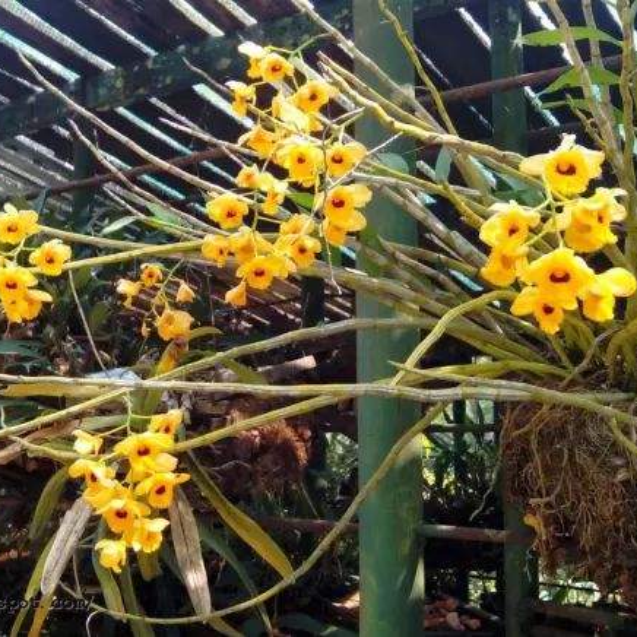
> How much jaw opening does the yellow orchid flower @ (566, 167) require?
around 5.8 centimetres
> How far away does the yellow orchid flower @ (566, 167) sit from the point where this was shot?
around 103.5 centimetres
